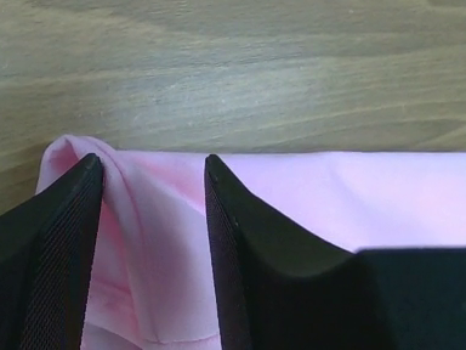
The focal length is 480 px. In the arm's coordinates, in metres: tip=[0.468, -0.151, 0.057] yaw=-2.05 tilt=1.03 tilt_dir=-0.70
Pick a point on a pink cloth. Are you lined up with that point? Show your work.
Pink cloth: pixel (152, 327)
Spot straight below the gripper: (139, 165)
Gap right in the picture ≈ 0.003 m
Gap up in the picture ≈ -0.052 m
Picture right, in the arm's axes = (cos(yaw), sin(yaw)) = (cos(-2.05), sin(-2.05)) = (-0.461, -0.887)
Picture up, in the arm's axes = (-sin(yaw), cos(yaw)) = (0.887, -0.461)
Move = gap right · picture right + gap up · picture up = 0.003 · (-0.461, -0.887) + (-0.052) · (0.887, -0.461) = (-0.048, 0.021) m
Target = tip + move = (0.468, -0.151) + (-0.048, 0.021) = (0.420, -0.130) m
Length of the move = √((-0.048)² + 0.021²) = 0.052 m
Lined up (within 0.02 m)? 0.052 ≥ 0.02, so no
